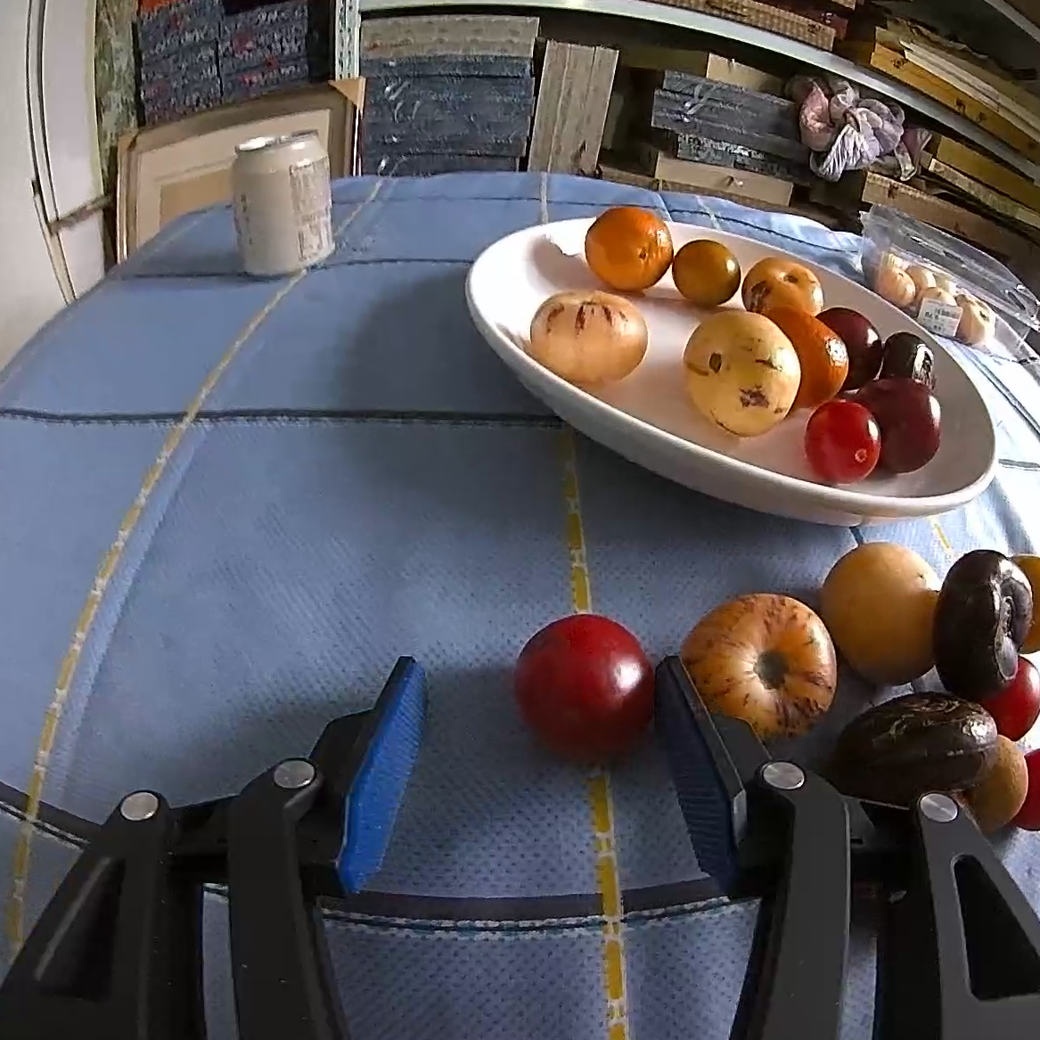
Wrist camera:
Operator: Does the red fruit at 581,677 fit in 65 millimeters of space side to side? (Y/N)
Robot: Y
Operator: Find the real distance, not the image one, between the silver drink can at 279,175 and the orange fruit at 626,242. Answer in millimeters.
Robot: Estimated: 203 millimeters.
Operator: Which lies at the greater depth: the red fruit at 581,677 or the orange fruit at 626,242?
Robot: Looks like the orange fruit.
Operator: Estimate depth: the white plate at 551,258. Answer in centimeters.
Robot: Its depth is about 27.1 centimeters.
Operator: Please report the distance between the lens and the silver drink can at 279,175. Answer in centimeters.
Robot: About 24.0 centimeters from the camera.
